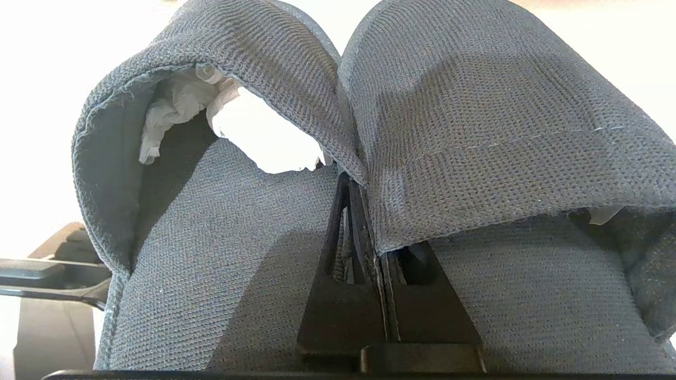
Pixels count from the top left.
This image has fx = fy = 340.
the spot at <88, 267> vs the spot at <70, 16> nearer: spot at <88, 267>
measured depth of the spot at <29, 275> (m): 0.309
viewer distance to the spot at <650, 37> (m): 0.464
